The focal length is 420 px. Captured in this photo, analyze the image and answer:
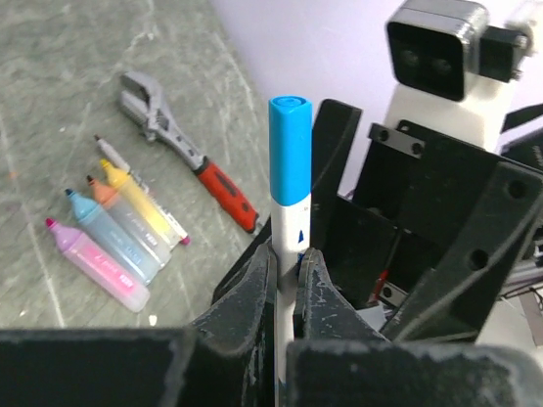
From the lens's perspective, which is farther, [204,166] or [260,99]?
[260,99]

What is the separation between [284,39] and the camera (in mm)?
720

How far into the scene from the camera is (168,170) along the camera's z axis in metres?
0.47

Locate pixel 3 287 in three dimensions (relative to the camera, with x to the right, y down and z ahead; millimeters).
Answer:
(-178, 56, 299)

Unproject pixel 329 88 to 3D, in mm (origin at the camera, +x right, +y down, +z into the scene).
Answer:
(101, -200, 729)

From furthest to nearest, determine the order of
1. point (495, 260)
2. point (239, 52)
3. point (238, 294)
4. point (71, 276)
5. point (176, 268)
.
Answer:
point (239, 52) > point (176, 268) > point (71, 276) > point (495, 260) > point (238, 294)

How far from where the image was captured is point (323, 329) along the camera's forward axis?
0.256ft

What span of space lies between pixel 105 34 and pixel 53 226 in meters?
0.23

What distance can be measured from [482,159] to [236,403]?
16.9cm

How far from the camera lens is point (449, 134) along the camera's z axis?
20.7 cm

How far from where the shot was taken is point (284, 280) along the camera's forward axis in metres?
0.11

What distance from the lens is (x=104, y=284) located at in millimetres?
351

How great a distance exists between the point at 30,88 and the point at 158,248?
0.17m

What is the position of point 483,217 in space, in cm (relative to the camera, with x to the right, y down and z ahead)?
(8.8, 0.6, 16.7)

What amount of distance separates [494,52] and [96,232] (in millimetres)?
312

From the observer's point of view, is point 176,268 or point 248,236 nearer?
point 176,268

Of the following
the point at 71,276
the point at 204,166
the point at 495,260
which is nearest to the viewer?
the point at 495,260

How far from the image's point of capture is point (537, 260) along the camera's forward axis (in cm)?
49.3

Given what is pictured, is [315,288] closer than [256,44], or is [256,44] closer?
[315,288]

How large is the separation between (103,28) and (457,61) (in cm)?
39.7

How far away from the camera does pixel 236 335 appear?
0.250 feet

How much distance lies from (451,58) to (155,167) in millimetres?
337

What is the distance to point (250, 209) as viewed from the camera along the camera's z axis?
54.5 centimetres
